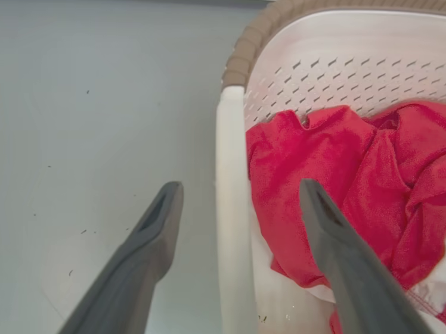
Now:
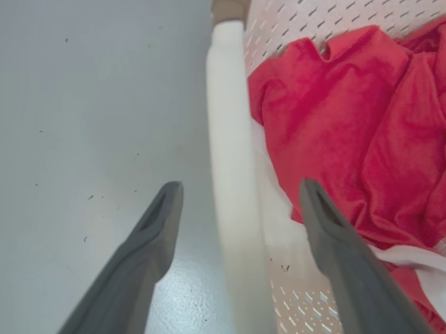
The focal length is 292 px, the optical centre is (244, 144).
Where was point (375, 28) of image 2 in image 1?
[346, 107]
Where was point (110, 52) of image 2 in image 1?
[124, 107]
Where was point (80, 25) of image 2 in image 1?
[103, 83]
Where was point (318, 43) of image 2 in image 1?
[300, 115]
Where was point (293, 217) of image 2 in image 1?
[272, 267]
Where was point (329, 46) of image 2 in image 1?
[309, 118]
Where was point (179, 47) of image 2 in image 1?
[184, 108]
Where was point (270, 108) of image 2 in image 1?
[257, 164]
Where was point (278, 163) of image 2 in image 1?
[262, 214]
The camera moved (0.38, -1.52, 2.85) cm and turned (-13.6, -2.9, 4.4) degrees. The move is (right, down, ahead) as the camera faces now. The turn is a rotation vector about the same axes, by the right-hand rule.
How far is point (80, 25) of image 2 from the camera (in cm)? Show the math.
In image 1: (103, 83)
Lens distortion: small
Without the rotation = (103, 83) rotated by (13.6, 2.9, -4.4) degrees = (104, 19)
Parallax in x = 104 - 80 = 24 px
Pixels from centre = 104 - 244 = -140 px
Depth = (focal length × move right - pixels from centre × move ahead) / parallax = (292 × 0.38 - (-140) × 2.85) / 24 = (110.96 - (-399)) / 24 = 509.96 / 24 = 21.2 cm
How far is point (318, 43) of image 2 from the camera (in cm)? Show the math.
In image 1: (300, 115)
Lens distortion: small
Without the rotation = (300, 115) rotated by (13.6, 2.9, -4.4) degrees = (314, 36)
Parallax in y = 36 - 43 = -7 px, too small to triangulate
Estimated depth ≈ 19.7 cm
